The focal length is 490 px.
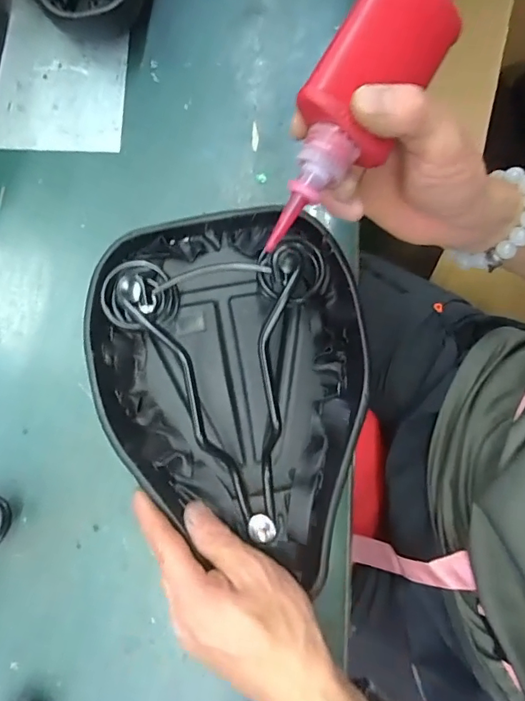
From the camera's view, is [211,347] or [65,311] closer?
[211,347]

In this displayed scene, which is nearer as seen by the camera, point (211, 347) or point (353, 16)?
point (353, 16)

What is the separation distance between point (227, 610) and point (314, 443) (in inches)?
4.50

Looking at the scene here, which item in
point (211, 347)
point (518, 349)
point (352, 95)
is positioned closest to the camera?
point (352, 95)

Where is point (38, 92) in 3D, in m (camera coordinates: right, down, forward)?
(-0.204, -0.237, 0.414)

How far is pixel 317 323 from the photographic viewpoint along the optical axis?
1.137 ft

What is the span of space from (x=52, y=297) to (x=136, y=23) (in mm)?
265

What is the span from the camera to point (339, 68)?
0.712 feet

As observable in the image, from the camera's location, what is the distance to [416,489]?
1.712 feet

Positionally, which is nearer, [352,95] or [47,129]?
[352,95]

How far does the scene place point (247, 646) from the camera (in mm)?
291

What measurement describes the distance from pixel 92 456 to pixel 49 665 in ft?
0.489

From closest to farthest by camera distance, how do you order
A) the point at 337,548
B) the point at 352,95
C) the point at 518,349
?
the point at 352,95, the point at 337,548, the point at 518,349

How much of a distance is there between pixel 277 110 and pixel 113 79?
154 mm

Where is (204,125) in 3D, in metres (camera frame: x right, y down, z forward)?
(-0.054, -0.208, 0.421)

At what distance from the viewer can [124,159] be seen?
1.359 feet

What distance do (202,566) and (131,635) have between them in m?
0.119

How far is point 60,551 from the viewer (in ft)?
1.258

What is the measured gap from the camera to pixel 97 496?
0.391 meters

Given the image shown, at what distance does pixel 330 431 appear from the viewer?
351mm

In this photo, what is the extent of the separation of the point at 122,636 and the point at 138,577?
4.2cm

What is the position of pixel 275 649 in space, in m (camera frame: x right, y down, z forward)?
(0.006, 0.162, 0.291)

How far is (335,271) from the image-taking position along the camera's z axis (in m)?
0.350
